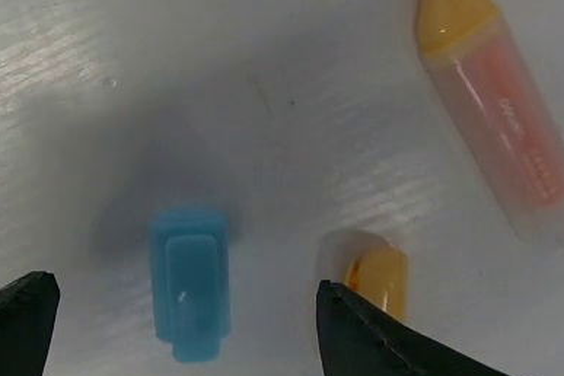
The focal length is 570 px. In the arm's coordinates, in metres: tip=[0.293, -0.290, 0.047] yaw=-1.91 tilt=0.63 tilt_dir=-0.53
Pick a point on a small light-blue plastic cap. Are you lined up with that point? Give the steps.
Small light-blue plastic cap: at (191, 235)
Spot straight below the gripper: (175, 263)
Gap right in the picture ≈ 0.005 m
Gap up in the picture ≈ 0.008 m
Picture right, in the arm's axes = (cos(yaw), sin(yaw)) = (cos(-1.91), sin(-1.91)) = (-0.333, -0.943)
Picture up, in the arm's axes = (-sin(yaw), cos(yaw)) = (0.943, -0.333)
Move = gap right × picture right + gap up × picture up = 0.005 × (-0.333, -0.943) + 0.008 × (0.943, -0.333) = (0.006, -0.007) m
Goal = tip + move = (0.293, -0.290) + (0.006, -0.007) = (0.299, -0.297) m
Length of the move = √(0.006² + (-0.007)²) = 0.009 m
Lined up (within 0.02 m)? 0.009 < 0.02, so yes
